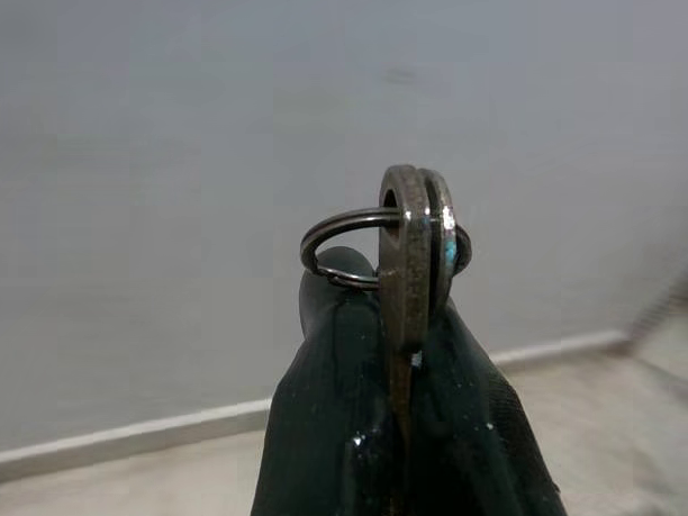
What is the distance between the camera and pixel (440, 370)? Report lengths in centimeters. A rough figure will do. 6
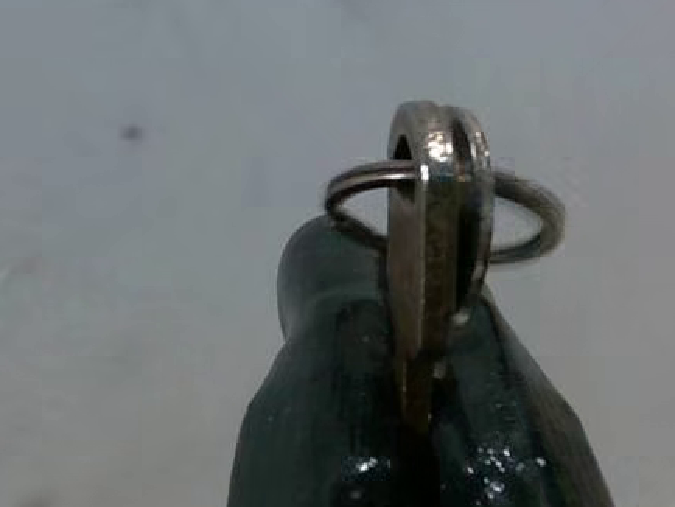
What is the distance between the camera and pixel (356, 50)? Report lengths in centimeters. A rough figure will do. 36
